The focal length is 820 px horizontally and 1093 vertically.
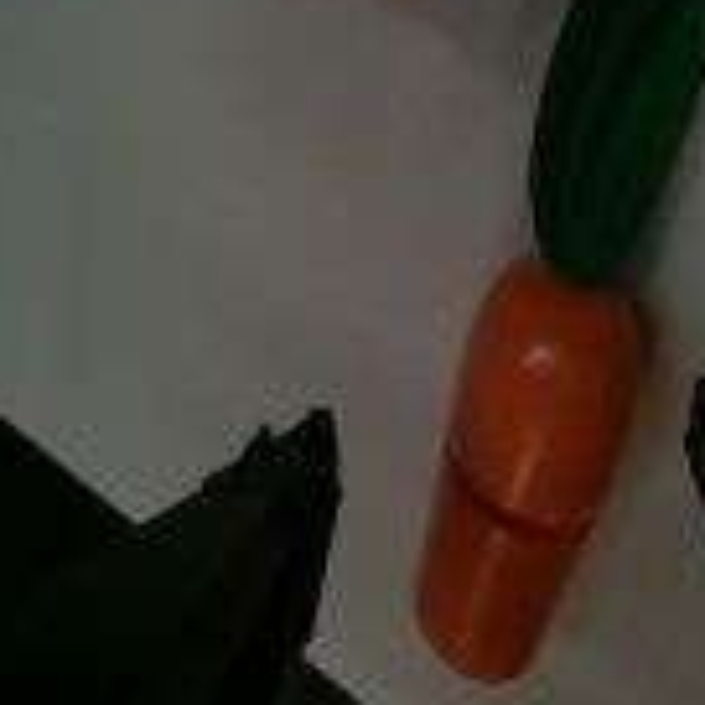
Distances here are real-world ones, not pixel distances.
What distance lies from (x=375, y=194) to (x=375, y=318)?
0.025m

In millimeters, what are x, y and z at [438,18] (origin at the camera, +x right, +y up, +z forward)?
(19, 55, 178)

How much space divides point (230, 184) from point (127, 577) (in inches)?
5.14

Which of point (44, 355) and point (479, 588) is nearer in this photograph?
point (479, 588)

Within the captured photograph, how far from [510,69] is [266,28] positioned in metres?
0.060

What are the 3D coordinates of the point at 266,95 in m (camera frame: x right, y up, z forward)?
(-0.020, 0.047, 0.203)

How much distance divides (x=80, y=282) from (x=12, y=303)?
1.14 inches

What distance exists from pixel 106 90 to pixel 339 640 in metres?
0.135

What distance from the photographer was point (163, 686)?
8.1cm

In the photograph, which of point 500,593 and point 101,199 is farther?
point 101,199

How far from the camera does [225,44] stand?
0.203 m

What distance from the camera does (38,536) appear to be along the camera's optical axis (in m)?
0.297

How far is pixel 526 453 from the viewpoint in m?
0.165

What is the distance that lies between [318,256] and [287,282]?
0.012 meters

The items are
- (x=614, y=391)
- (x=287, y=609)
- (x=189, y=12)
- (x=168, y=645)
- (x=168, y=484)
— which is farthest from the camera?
(x=168, y=484)

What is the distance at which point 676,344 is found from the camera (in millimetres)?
177

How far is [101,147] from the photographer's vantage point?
0.230m

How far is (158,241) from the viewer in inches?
9.12

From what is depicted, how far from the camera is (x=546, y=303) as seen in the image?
0.164m

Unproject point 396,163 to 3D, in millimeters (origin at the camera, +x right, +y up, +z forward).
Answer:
(11, 34, 193)

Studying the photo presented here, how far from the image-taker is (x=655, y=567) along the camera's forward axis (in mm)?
197

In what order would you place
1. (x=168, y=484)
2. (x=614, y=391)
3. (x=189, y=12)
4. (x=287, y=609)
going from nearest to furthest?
(x=287, y=609) → (x=614, y=391) → (x=189, y=12) → (x=168, y=484)

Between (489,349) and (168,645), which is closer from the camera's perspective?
(168,645)
